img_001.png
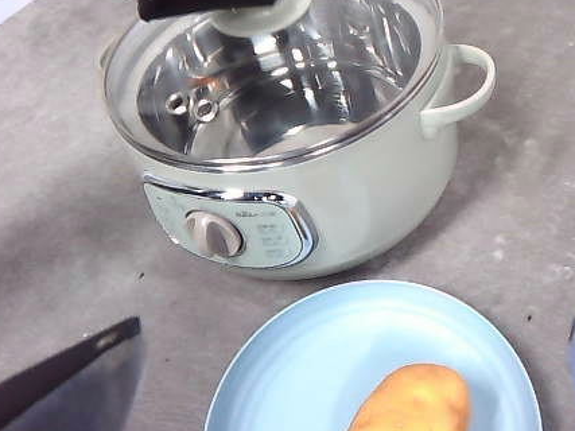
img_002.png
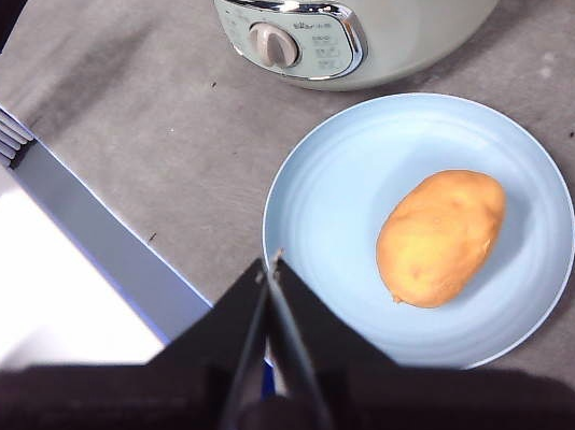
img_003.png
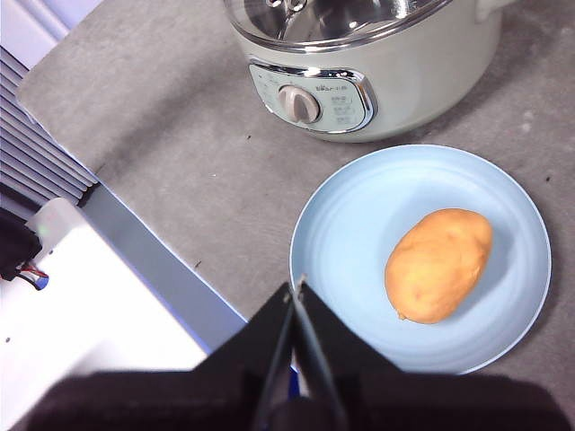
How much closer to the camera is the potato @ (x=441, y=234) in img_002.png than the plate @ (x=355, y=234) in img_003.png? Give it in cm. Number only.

9.1

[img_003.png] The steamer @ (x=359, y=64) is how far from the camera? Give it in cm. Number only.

30.5

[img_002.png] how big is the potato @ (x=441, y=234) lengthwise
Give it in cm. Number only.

9.3

